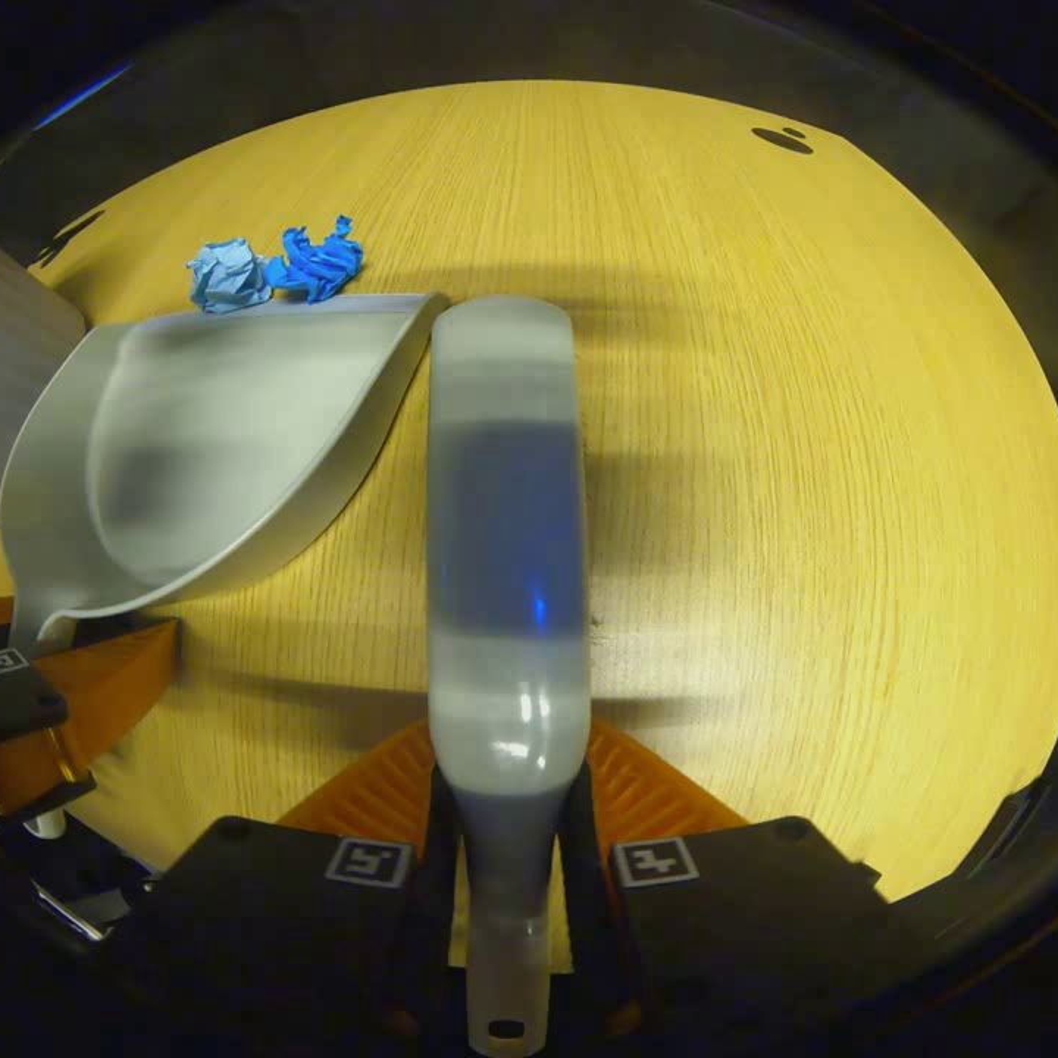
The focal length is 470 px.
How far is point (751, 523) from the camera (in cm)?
14.9
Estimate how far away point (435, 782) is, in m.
0.099
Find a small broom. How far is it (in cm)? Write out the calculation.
Pixel: (504, 529)
Edge pixels: (430, 678), (588, 675)
Span in the image = sqrt((588 - 430)^2 + (678 - 675)^2) = 158 px
Physical span ≈ 3.3 cm
Depth = focal length * physical span / span in the image = 470 * 3.3 / 158 = 9.8 cm
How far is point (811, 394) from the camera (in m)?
0.155
